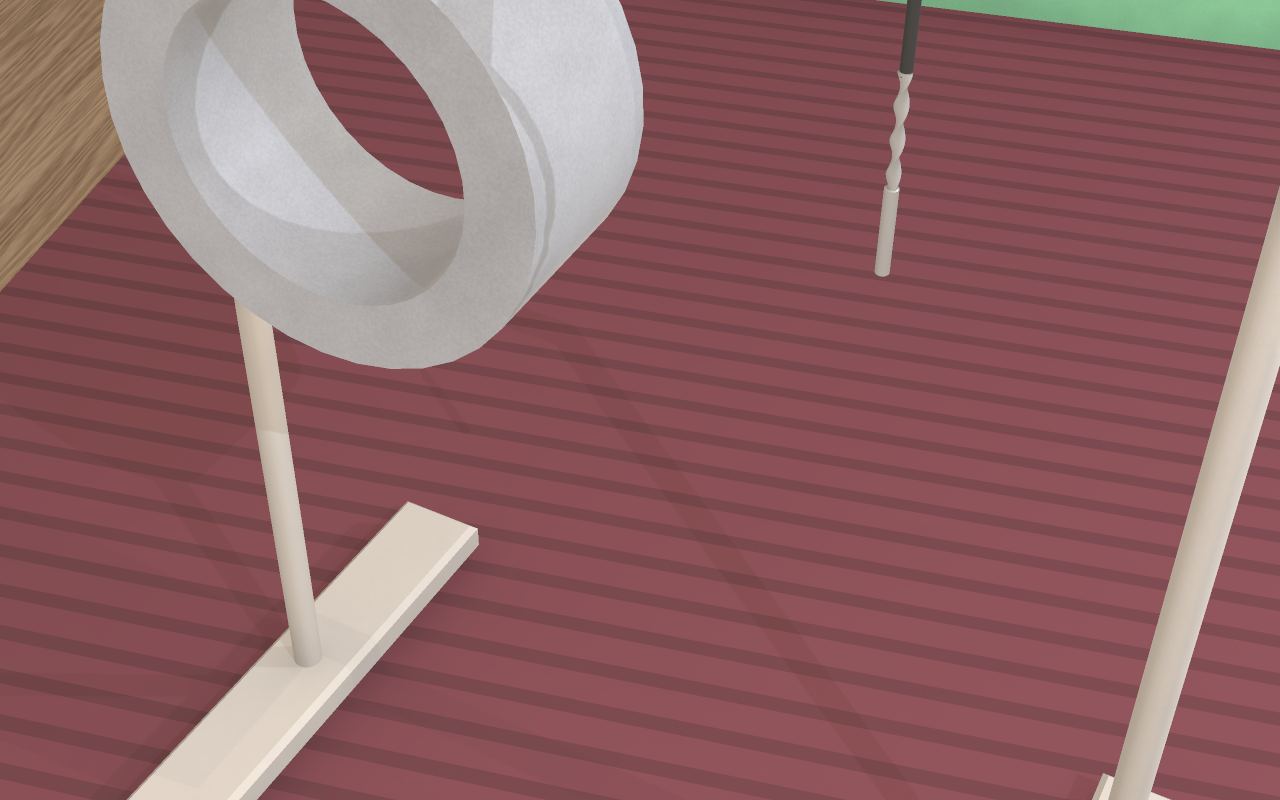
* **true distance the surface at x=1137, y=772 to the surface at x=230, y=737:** 28cm
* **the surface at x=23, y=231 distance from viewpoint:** 207cm
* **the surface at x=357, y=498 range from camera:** 67cm
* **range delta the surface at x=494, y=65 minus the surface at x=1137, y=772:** -8cm
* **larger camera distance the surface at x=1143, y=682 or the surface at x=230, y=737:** the surface at x=230, y=737
